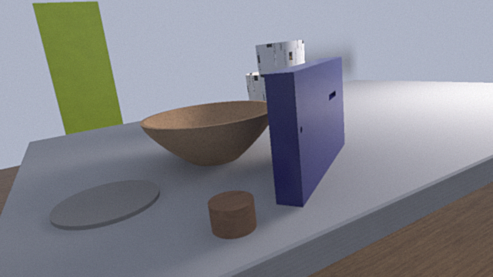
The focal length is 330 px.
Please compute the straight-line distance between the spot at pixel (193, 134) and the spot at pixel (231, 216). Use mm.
126
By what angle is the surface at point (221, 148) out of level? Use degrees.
46
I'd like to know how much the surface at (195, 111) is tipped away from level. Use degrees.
63
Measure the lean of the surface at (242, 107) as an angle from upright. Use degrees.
28
